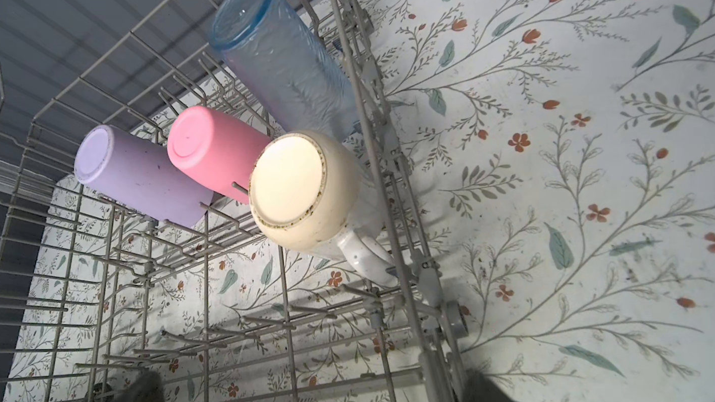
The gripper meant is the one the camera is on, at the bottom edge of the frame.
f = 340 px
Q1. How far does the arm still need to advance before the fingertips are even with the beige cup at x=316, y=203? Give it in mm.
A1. 139

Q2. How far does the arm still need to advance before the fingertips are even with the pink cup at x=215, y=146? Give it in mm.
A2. 232

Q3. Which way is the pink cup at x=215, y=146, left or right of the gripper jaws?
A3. left

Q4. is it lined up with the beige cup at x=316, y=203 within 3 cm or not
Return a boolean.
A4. true

